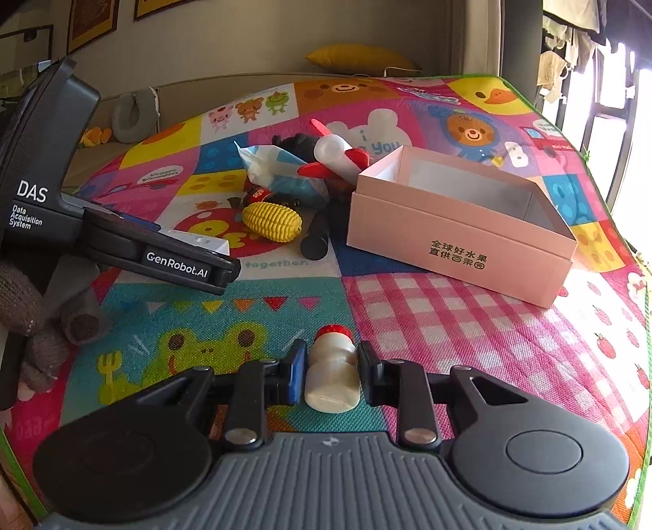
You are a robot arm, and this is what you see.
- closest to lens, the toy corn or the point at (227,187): the toy corn
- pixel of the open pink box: (460,240)
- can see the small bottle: yes
